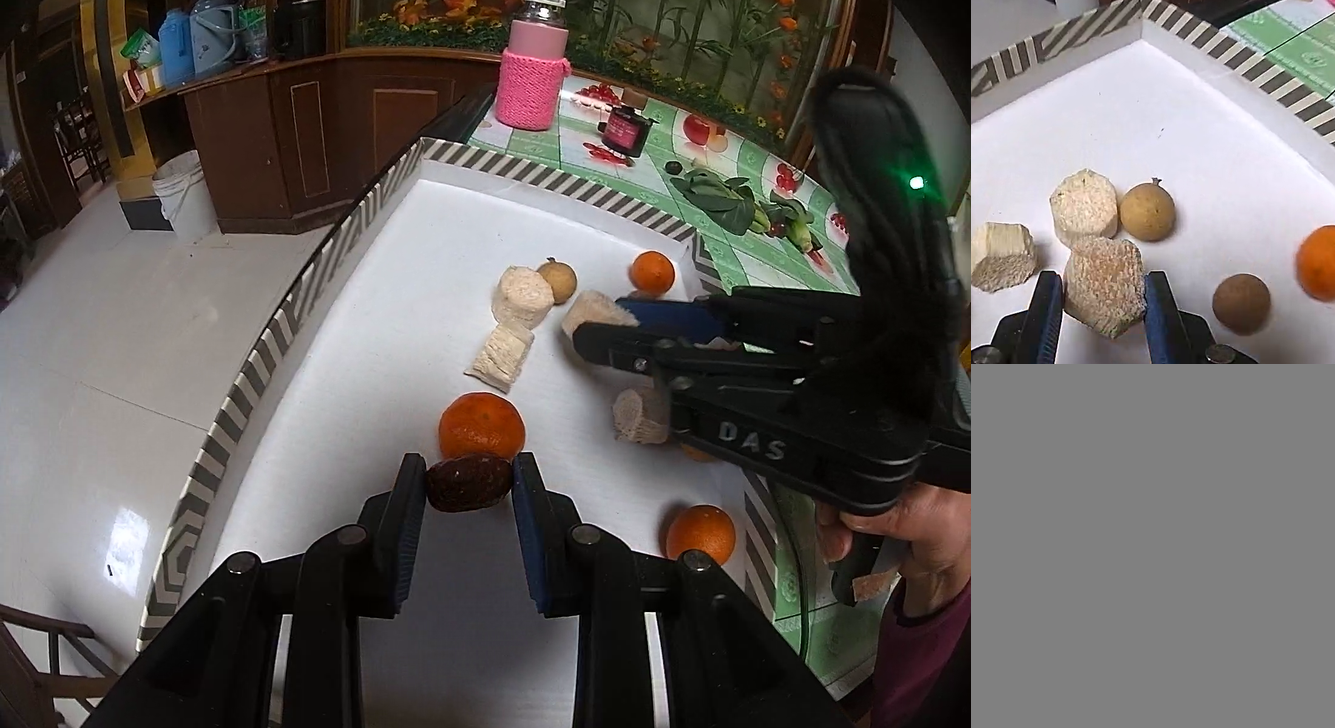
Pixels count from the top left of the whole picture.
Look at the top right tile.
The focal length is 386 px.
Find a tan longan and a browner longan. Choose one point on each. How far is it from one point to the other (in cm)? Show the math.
Tan longan: at (1146, 211), depth ~ 15.1 cm
Browner longan: at (1240, 304), depth ~ 12.6 cm
Offset in the image plane ~ 4.5 cm
Depth offset = 15.1 - 12.6 = 2.5 cm
Total distance = sqrt(offset in the image plane**2 + depth offset**2) = sqrt(4.5**2 + 2.5**2) = 5.1 cm
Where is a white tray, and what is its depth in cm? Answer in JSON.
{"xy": [1215, 154], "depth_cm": 18.8}
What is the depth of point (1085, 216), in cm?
15.3
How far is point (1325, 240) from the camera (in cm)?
13.4
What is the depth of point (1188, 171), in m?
0.183
